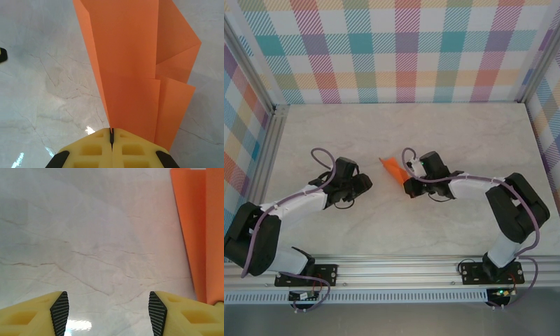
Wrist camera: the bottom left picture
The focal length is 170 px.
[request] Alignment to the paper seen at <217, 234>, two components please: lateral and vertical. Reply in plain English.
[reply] Before approaching the paper seen at <217, 234>, the arm must first move 10.3 cm right and 0.2 cm up.
